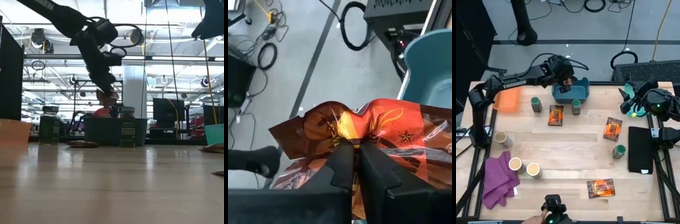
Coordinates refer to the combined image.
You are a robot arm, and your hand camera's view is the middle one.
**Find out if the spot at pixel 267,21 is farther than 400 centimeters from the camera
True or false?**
False.

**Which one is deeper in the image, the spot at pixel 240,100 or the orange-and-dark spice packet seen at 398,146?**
The spot at pixel 240,100.

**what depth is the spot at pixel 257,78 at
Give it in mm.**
2092 millimeters.

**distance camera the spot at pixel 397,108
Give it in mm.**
98 millimeters.

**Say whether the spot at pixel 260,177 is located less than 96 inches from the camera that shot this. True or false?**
True.

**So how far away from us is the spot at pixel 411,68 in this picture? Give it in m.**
0.214 meters.

